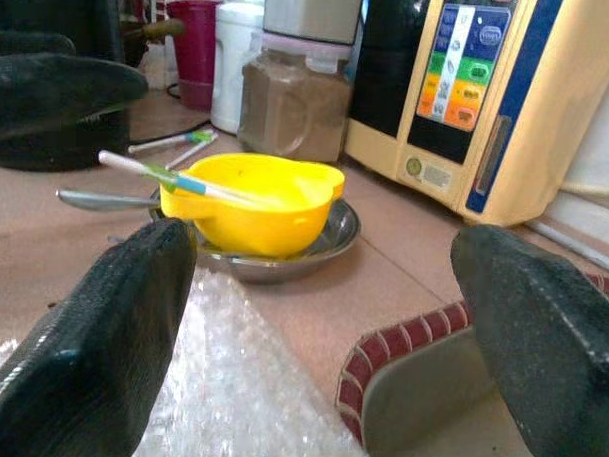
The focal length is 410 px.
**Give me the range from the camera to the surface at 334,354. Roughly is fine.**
About 0.23m.

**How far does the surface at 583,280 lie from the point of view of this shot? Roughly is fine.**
0.07m from the camera.

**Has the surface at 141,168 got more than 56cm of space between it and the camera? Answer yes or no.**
No

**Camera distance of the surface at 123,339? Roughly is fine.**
0.06m.

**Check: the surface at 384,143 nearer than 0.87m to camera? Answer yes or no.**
Yes

